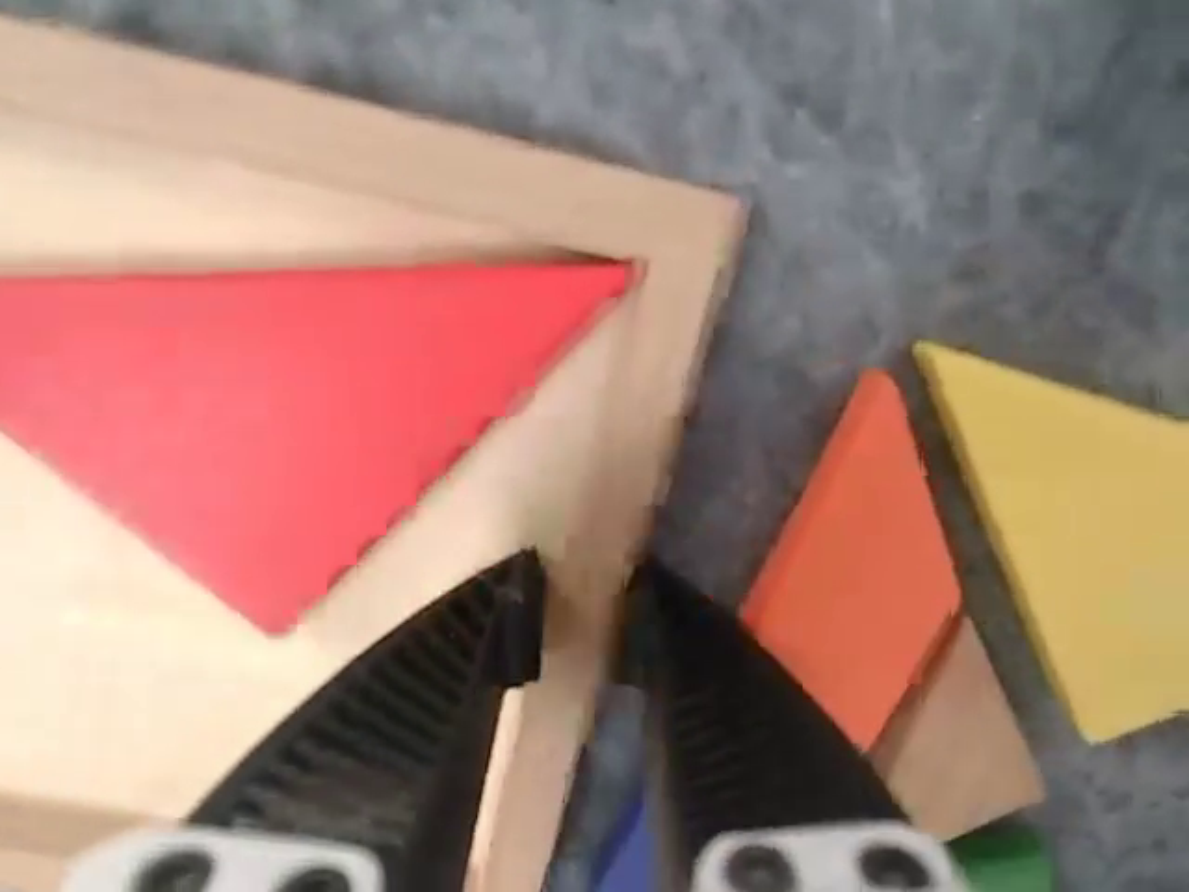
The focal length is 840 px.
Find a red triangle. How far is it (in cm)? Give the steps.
Position in the image: (257, 419)
Edge pixels: (313, 272), (323, 595)
Size in pixels = sqrt((323 - 313)**2 + (595 - 272)**2) = 323 px
Physical size ~ 4.6 cm
Depth = focal length * physical size / size in pixels = 840 * 4.6 / 323 = 12.0 cm
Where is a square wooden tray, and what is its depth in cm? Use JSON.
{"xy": [145, 162], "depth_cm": 10.7}
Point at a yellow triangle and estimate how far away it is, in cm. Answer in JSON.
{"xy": [1074, 474], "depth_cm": 11.5}
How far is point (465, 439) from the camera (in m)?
0.11
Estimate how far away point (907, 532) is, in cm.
11.7
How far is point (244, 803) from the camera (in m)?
0.08
